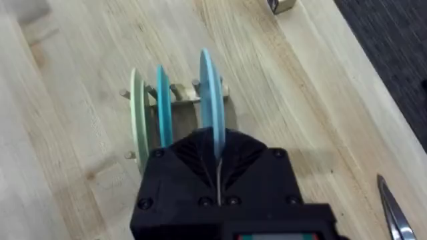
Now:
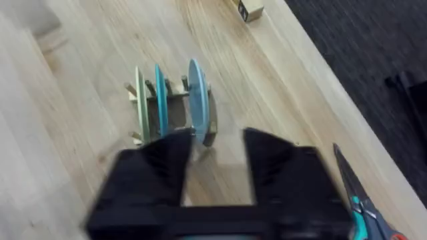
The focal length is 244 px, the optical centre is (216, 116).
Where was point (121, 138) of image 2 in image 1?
[113, 152]
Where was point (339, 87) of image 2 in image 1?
[390, 101]
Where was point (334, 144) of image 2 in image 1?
[379, 175]
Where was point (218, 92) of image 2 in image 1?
[235, 100]
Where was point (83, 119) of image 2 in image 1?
[71, 125]
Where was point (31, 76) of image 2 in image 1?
[13, 71]
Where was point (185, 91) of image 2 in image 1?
[197, 97]
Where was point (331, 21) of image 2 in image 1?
[364, 15]
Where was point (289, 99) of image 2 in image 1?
[324, 112]
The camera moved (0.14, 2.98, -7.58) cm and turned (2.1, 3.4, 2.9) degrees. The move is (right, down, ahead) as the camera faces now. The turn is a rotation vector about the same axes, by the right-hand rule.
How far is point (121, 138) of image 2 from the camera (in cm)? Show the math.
Match in image 1: (113, 152)
Lens distortion: small
Without the rotation = (113, 152) rotated by (-2.1, -3.4, -2.9) degrees = (97, 168)
Disparity in y = 168 - 138 = 30 px
Pixels from centre = 168 - 116 = 52 px
Depth = (focal length · move down - pixels from centre · move ahead) / disparity = (244 · 2.98 - 52 · (-7.58)) / 30 = (727.12 - (-394.16)) / 30 = 1121.28 / 30 = 37.4 cm
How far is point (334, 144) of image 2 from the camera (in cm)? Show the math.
Match in image 1: (379, 175)
Lens distortion: small
Without the rotation = (379, 175) rotated by (-2.1, -3.4, -2.9) degrees = (363, 174)
Disparity in y = 174 - 144 = 30 px
Pixels from centre = 174 - 116 = 58 px
Depth = (focal length · move down - pixels from centre · move ahead) / disparity = (244 · 2.98 - 58 · (-7.58)) / 30 = (727.12 - (-439.64)) / 30 = 1166.76 / 30 = 38.9 cm
